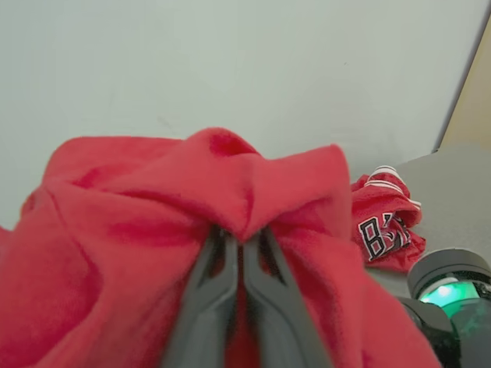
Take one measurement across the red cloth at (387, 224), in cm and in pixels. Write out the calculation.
Physical span ~ 14.7 cm
Endpoints: (387, 166), (388, 269)
Span in pixels = sqrt((388 - 387)**2 + (269 - 166)**2) = 103 px
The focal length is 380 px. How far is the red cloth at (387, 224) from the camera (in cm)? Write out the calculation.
Depth = focal length * physical span / span in pixels = 380 * 14.7 / 103 = 54.2 cm
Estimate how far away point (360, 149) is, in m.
1.225
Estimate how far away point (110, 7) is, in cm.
55.5
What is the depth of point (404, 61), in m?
1.176
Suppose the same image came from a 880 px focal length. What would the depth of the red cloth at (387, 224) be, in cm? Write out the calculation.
Depth = focal length * physical span / span in pixels = 880 * 14.7 / 103 = 125.6 cm
